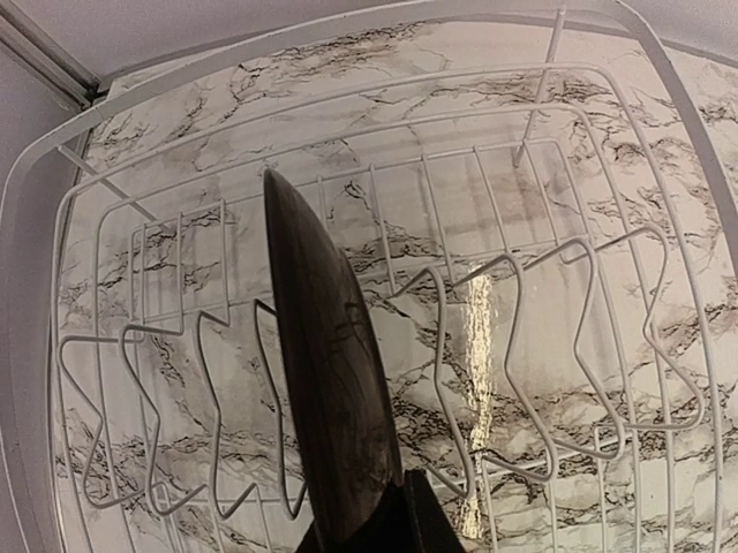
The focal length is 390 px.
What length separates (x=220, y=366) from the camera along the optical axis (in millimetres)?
222

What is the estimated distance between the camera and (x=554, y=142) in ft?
0.735

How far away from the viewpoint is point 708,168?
0.099m

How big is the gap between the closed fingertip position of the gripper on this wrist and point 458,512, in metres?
0.131

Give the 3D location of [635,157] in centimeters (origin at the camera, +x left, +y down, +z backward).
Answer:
(-17.7, -8.7, -21.6)

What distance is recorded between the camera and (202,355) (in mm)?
223

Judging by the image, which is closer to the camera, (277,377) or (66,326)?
(277,377)

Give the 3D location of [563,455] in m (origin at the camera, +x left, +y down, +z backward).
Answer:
(-0.106, 0.098, -0.189)

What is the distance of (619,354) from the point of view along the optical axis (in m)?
0.195

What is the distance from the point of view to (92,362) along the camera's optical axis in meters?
0.234

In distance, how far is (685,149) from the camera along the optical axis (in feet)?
0.696

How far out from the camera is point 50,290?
0.253 meters

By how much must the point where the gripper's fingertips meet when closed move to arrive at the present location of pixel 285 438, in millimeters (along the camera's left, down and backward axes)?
(54, 36, -116)

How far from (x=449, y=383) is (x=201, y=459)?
6.35 inches

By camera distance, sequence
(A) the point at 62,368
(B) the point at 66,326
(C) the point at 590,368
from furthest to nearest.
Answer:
(B) the point at 66,326 → (A) the point at 62,368 → (C) the point at 590,368

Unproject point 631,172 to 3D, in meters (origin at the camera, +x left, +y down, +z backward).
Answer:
(-0.170, -0.074, -0.214)

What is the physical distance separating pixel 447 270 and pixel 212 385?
0.518 ft

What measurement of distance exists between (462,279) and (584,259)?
0.076m

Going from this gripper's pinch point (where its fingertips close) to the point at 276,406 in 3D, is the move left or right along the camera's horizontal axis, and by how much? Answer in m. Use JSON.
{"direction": "left", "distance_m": 0.059}

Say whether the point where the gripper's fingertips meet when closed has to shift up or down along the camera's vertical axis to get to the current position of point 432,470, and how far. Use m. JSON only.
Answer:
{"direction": "down", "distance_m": 0.050}

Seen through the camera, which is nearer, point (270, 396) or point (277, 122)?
point (270, 396)

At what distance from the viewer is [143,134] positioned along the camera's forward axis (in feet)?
0.874

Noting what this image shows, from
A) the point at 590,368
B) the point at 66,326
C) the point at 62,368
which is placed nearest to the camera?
the point at 590,368

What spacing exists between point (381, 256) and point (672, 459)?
22.6cm

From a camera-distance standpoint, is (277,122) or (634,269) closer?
(634,269)

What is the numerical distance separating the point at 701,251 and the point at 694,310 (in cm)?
4.1

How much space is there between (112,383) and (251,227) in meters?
0.154
